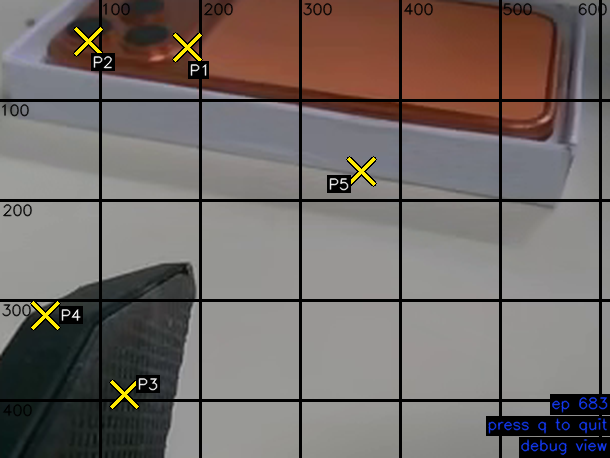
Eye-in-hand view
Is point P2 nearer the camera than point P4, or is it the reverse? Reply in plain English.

Between point P2 and point P4, the one closer to the camera is point P4.

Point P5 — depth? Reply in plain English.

Point P5 appears at a camera distance of 23.2 cm.

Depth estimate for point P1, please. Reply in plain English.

The camera's distance to point P1 comes out to 24.8 cm.

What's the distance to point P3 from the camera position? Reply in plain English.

In camera coordinates, point P3 has a depth of 8.1 cm.

